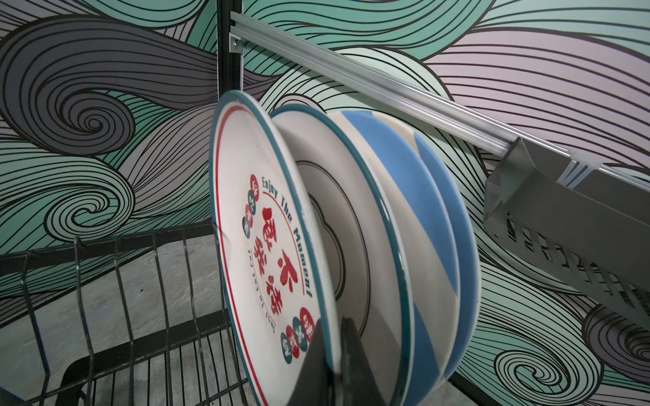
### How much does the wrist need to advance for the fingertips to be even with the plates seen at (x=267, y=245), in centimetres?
7.4 cm.

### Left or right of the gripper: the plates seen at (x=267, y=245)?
Left.

